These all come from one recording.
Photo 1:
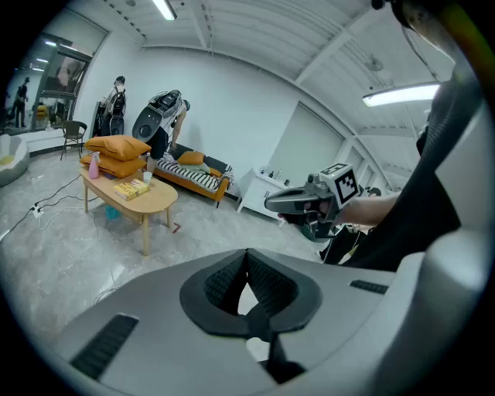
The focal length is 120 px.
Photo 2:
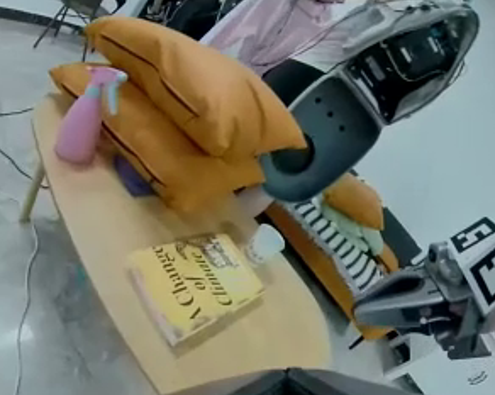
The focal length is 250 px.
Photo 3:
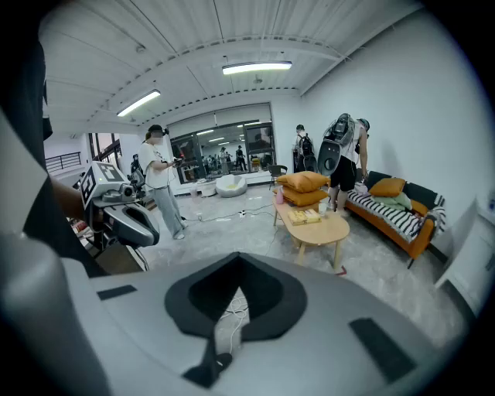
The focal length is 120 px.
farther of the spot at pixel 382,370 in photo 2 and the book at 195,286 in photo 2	The spot at pixel 382,370 in photo 2.
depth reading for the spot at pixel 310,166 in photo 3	2.58 m.
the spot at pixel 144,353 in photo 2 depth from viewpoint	0.31 m.
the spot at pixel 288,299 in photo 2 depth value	0.59 m.
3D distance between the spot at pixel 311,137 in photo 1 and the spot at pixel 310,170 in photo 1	0.75 m.
